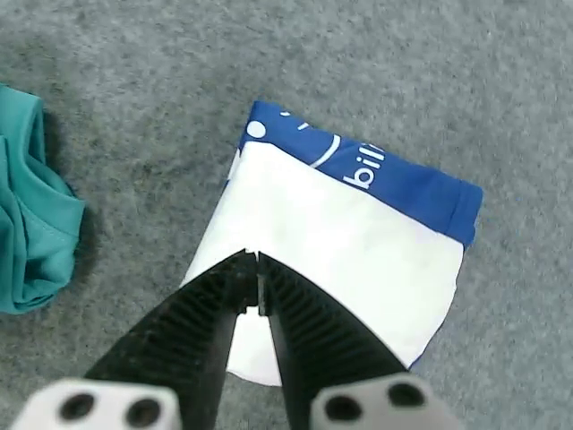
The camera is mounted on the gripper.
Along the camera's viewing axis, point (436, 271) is 26 cm out.
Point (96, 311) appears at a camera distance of 25 cm.
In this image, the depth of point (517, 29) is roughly 31 cm.
